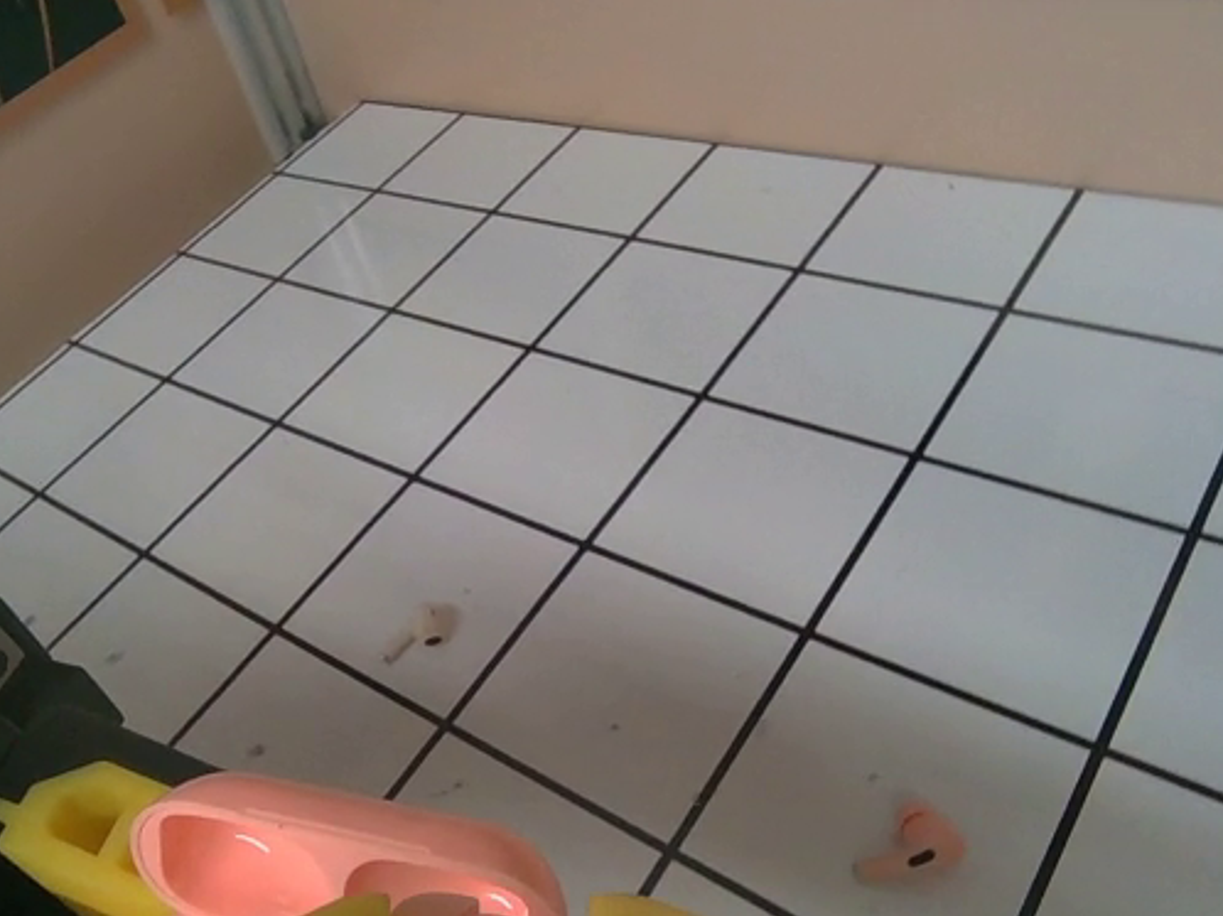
(1) Ranked by vertical place in the image, with rank 1 nearest the top edge, which of the tiles @ [789, 485] or the loose beige bud @ [418, 634] has the higher-numbered rank?
Solution: The loose beige bud
(2) Suppose a robot labels objects in order along a horizontal pass, and the loose beige bud @ [418, 634] gets an earlier label than the loose pink bud @ [907, 846]. Did it start at the right or left?
Solution: Left
